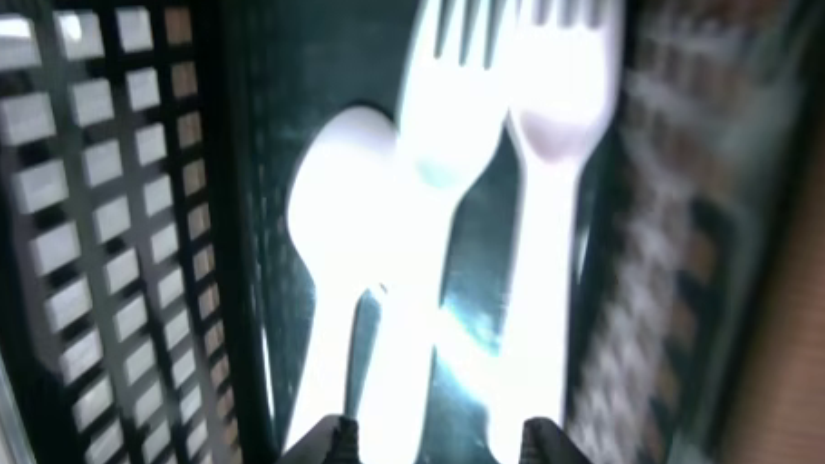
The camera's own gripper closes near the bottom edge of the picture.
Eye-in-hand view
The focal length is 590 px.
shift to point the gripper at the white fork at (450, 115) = 0.00 m right; 0.04 m up
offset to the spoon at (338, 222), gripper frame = 0.03 m left; 0.01 m up; 0.08 m forward
